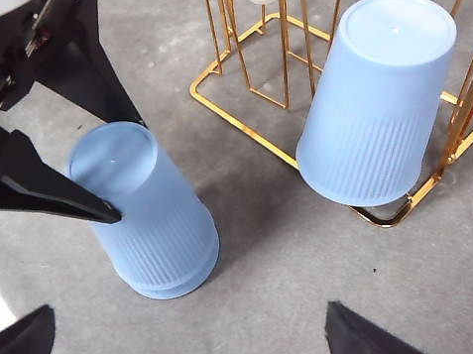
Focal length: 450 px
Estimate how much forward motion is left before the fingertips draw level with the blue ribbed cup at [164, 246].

I'd say 15 centimeters.

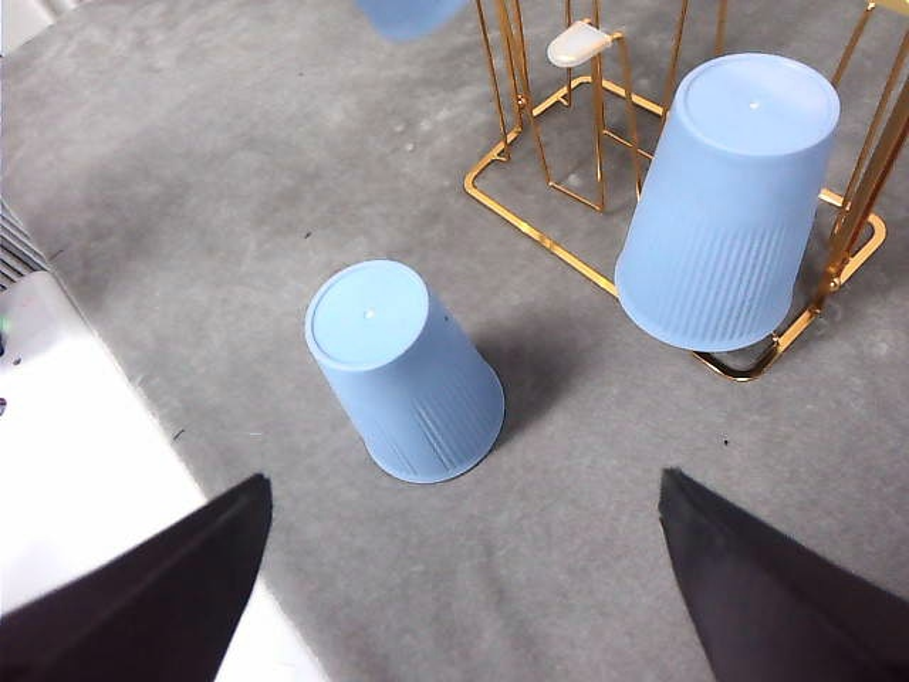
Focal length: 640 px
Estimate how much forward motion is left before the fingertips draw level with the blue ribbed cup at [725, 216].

I'd say 12 centimeters.

